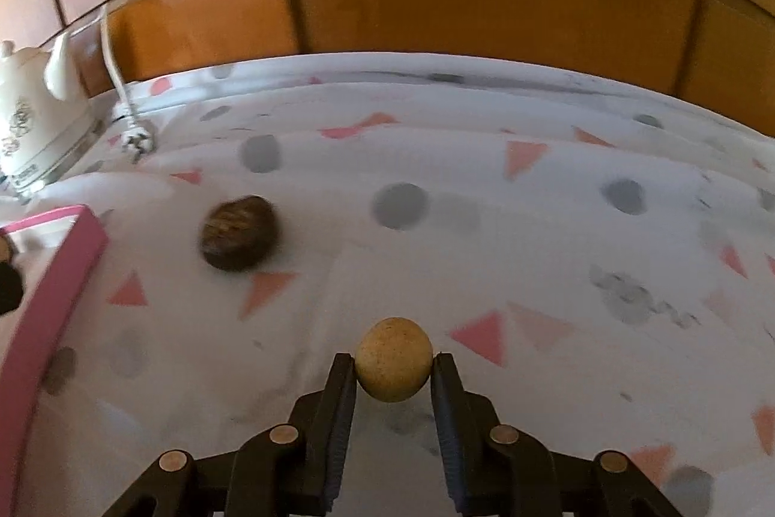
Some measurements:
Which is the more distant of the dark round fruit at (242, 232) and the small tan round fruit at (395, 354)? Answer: The dark round fruit.
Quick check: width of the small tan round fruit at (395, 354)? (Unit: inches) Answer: 1.0 inches.
